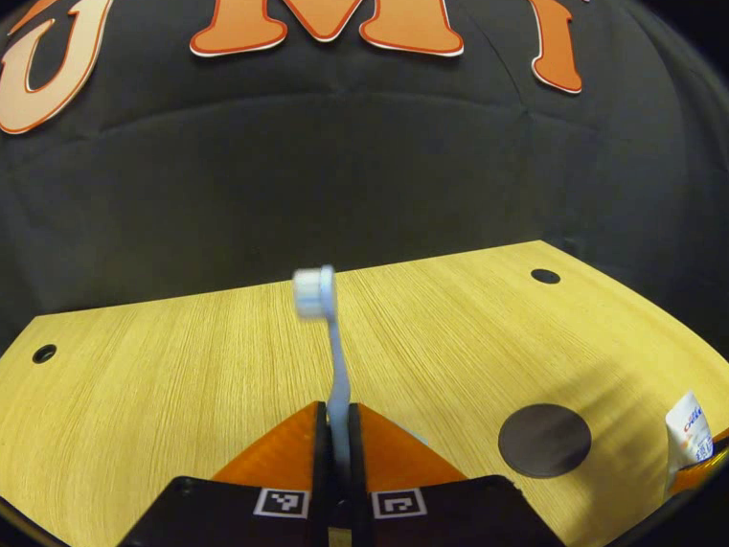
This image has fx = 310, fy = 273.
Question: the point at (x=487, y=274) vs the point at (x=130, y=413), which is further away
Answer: point at (x=487, y=274)

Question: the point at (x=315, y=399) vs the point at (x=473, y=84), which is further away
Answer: point at (x=473, y=84)

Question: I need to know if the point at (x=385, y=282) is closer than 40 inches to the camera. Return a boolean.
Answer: true

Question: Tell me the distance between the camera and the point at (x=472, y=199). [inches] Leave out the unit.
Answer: 19.2

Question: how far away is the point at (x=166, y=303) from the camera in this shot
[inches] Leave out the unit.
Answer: 16.9

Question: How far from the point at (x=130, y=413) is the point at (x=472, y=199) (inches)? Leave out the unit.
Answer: 23.6

